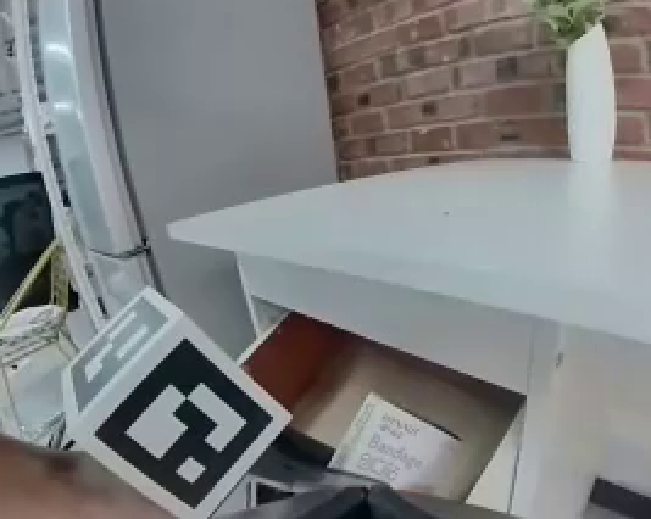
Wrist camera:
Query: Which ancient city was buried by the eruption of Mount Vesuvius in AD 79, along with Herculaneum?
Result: Pompeii
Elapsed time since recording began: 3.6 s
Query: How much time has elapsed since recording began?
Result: 3.6 seconds have elapsed since recording began.
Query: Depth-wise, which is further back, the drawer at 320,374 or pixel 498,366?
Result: the drawer at 320,374
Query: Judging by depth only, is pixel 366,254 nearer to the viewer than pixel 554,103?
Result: Yes.
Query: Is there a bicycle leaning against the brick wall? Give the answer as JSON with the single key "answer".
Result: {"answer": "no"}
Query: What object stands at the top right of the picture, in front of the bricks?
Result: It is a white vase with green leaves in it.
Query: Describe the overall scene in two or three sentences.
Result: A white table with an open drawer stands near a brick wall, with a large grey appliance that looks like a fridge behind it. A white vase holding green leaves sits on the tabletop, and a packet with printed text lies in the drawer. A cube with black-and-white marker patterns is in the foreground, and part of a chair shows at the left.
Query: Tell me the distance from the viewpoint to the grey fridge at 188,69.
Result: Roughly 66.5 cm.
